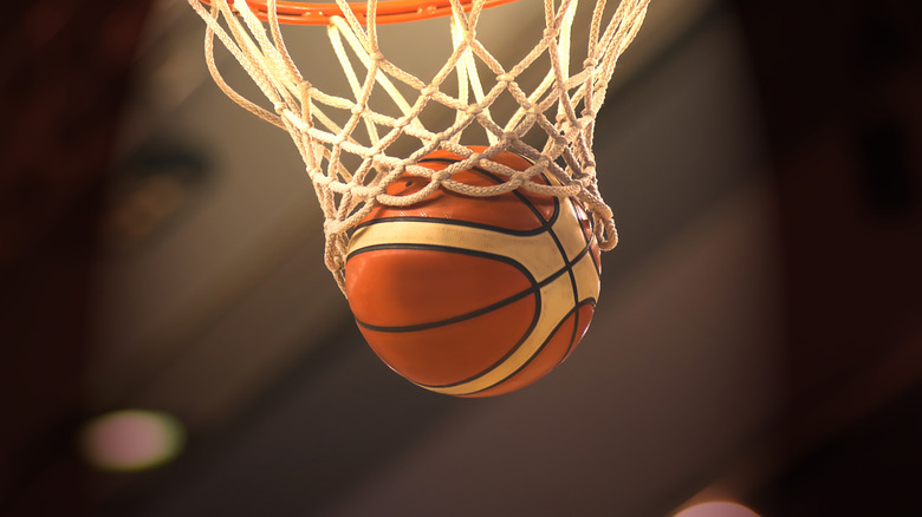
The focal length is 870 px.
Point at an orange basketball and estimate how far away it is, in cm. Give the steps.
Location: (474, 282)
Opposite edges: (346, 289), (597, 277)
Apparent size = √((597 - 346)² + (289 - 277)²) = 251 px
Physical size ≈ 24.2 cm
Distance from the camera = focal length × physical size / apparent size = 870 × 24.2 / 251 = 83.9 cm
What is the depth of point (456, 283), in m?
0.82
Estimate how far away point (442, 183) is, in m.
0.83
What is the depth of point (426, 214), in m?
0.83
